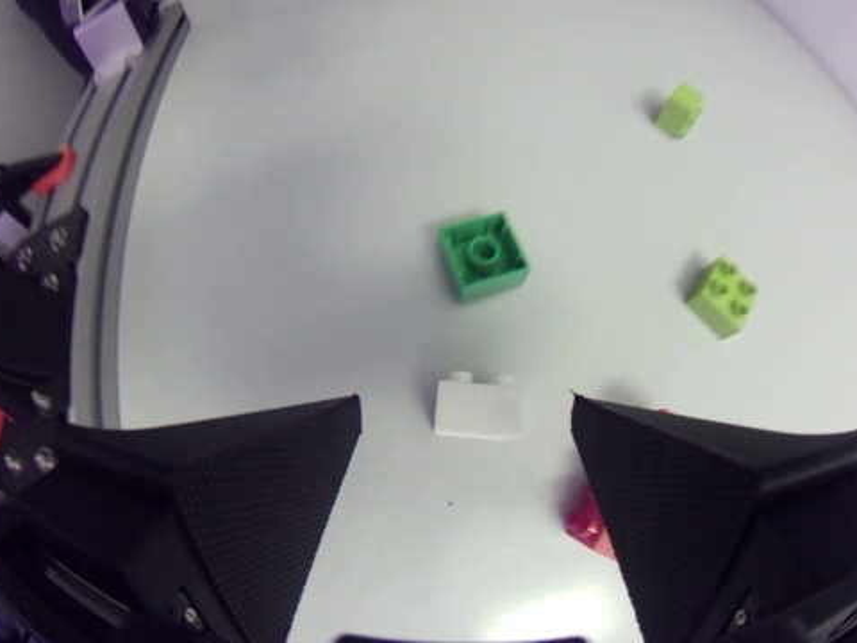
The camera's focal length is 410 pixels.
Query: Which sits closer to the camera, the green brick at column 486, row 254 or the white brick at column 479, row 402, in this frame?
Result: That would be the white brick.
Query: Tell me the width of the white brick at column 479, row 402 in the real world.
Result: Probably around 2.0cm.
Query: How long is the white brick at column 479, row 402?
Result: My estimate is 3.1cm.
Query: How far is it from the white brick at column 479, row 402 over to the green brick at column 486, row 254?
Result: That's roughly 7.0cm.
